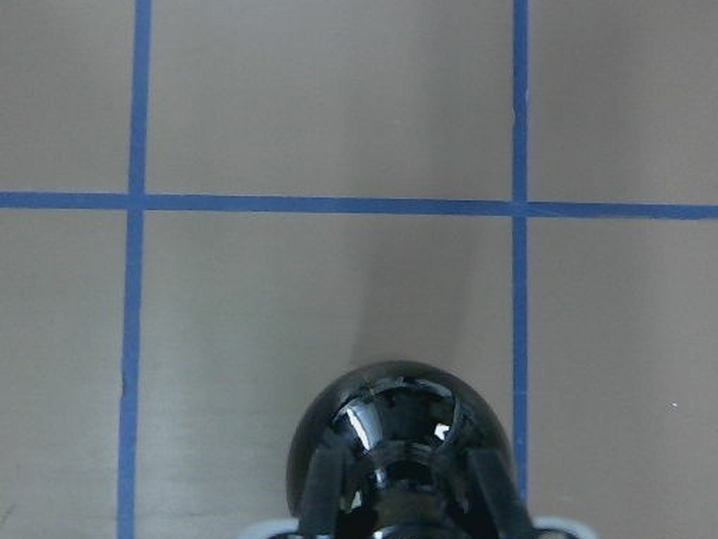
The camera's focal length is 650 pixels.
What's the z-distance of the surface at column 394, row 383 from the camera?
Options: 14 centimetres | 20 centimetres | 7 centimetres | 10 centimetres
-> 20 centimetres
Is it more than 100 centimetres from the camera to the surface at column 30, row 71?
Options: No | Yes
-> No
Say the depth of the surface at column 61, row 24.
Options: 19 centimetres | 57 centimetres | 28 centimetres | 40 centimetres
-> 40 centimetres
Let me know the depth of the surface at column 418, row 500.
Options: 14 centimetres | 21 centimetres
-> 14 centimetres
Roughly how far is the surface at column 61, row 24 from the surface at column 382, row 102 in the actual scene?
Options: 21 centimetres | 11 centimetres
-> 21 centimetres
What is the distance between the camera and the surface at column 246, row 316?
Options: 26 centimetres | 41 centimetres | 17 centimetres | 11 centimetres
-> 41 centimetres
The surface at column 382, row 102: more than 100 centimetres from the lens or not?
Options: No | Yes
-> No
